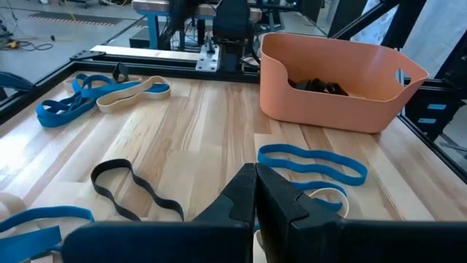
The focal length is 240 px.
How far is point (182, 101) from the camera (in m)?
0.483
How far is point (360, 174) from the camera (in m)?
0.345
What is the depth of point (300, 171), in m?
0.342
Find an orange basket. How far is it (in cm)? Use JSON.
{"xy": [300, 58], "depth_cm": 52.6}
